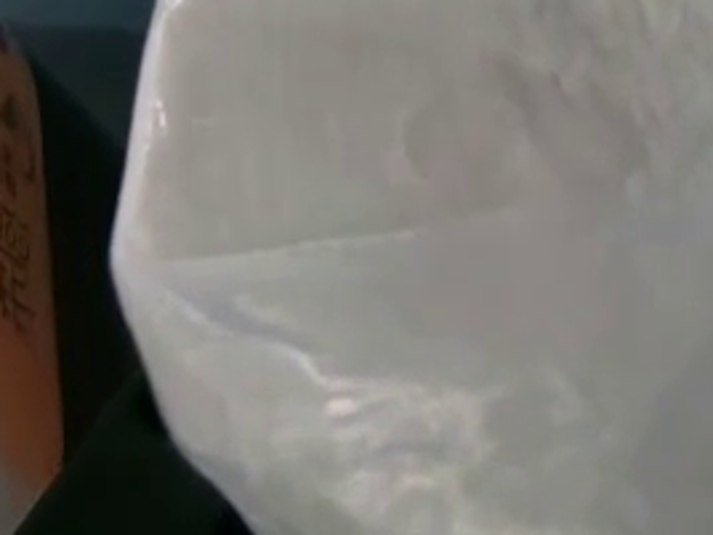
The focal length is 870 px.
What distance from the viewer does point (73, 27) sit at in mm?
249

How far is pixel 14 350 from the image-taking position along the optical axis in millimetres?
217

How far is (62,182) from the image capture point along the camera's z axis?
249 millimetres

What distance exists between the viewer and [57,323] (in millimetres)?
243

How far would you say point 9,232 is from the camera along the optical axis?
22.7 centimetres

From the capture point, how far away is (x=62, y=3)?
0.251 m

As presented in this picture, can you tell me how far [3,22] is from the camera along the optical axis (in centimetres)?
24.9
